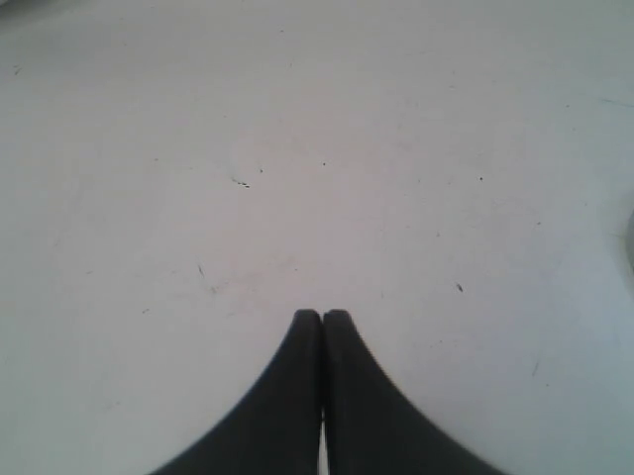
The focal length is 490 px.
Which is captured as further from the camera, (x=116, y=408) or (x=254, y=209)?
(x=254, y=209)

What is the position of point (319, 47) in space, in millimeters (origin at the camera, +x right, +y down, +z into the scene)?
(4, -142, 411)

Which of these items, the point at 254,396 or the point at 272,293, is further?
the point at 272,293

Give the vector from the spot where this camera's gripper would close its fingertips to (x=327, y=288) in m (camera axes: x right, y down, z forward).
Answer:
(0.005, 0.005, 0.128)

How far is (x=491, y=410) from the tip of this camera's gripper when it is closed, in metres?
0.120

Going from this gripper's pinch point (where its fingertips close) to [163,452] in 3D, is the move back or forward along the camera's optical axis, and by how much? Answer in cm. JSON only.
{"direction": "forward", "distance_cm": 8.4}

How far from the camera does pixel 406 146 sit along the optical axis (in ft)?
1.041

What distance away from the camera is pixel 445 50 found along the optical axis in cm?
39.3

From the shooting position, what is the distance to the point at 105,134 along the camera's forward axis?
0.351m

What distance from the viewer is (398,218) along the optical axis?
276mm

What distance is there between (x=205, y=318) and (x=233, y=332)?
0.058 ft

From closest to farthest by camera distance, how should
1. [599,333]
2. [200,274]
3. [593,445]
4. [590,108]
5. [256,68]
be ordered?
[593,445] < [599,333] < [200,274] < [590,108] < [256,68]

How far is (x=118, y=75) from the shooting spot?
1.321 ft

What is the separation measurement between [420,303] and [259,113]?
0.188 metres

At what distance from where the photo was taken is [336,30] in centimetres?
42.9

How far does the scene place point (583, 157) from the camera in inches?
11.80

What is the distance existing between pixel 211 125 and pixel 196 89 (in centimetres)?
5.0

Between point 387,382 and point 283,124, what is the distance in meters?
0.275

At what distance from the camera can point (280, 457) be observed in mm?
62

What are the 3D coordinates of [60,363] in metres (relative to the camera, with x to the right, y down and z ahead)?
(-0.121, 0.070, 0.234)

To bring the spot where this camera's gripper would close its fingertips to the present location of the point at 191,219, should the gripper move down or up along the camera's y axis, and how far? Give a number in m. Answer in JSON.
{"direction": "up", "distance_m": 0.030}

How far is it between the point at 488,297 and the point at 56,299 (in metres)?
0.221

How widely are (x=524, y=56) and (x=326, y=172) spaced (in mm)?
196

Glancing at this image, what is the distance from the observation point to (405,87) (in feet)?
1.189

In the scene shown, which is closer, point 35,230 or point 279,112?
point 35,230

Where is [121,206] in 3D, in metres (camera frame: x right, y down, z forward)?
(-0.118, -0.006, 0.300)

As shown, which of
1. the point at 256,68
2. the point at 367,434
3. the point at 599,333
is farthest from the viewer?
the point at 256,68
